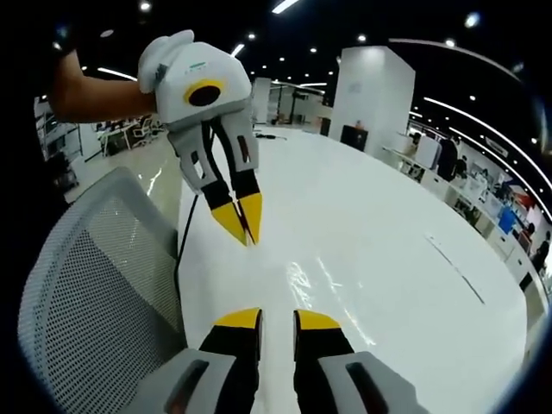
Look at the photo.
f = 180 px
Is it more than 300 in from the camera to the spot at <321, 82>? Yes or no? no
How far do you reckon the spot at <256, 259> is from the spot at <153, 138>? Estimated: 230.2 in.
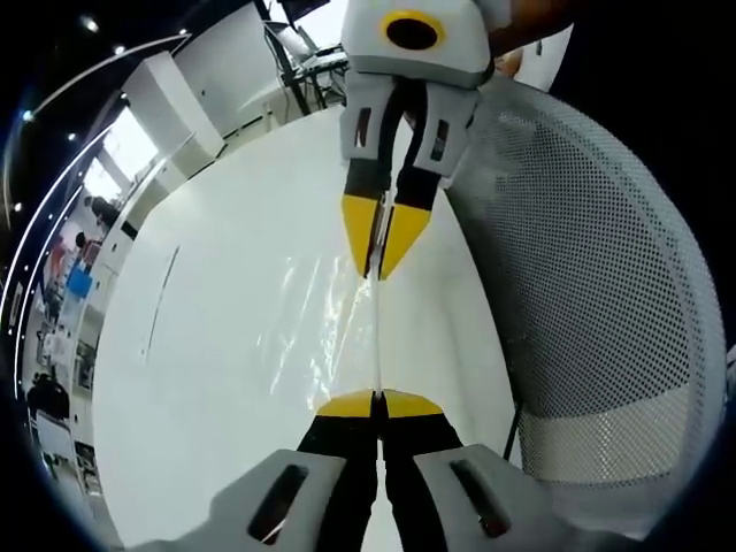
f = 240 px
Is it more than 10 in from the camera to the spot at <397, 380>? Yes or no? no
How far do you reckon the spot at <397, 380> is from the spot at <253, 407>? Estimated: 6.5 in.
